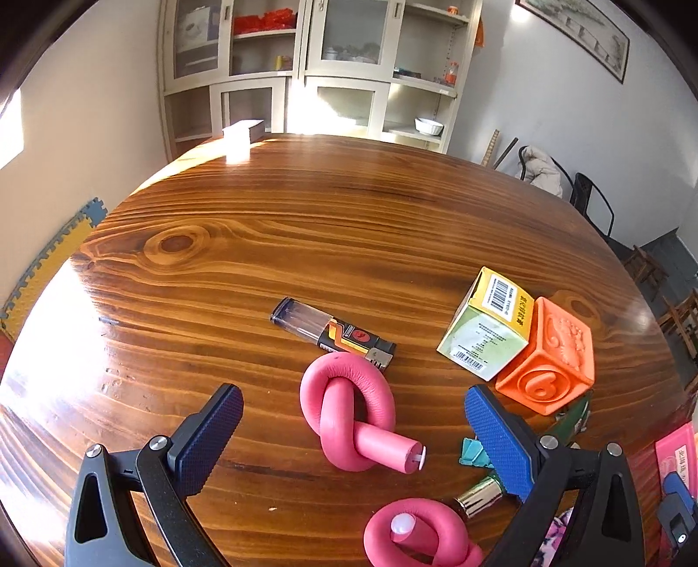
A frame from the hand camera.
how far the white box at column 241, row 131 from the spot at pixel column 374, row 215
In inches, please. Answer in a sentence. If it isn't there, say "absent". Answer: The real-world distance between the white box at column 241, row 131 and the spot at pixel column 374, row 215 is approximately 14.4 inches.
Estimate the distance from the camera to the yellow-green box. In inches, please. Answer in a sentence. If it isn't there, say "absent". Answer: From where the picture was taken, the yellow-green box is about 5.6 inches away.
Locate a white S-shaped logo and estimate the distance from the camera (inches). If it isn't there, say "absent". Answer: absent
depth of the lighter
In inches, please. Answer in a sentence. If it isn't there, say "absent". Answer: The lighter lies at roughly 6.6 inches from the camera.
From where the camera is, is the spot at pixel column 253, row 126 the more distant one compared to the spot at pixel column 165, row 130? Answer: Nope
Does the photo show an orange cube? Answer: Yep
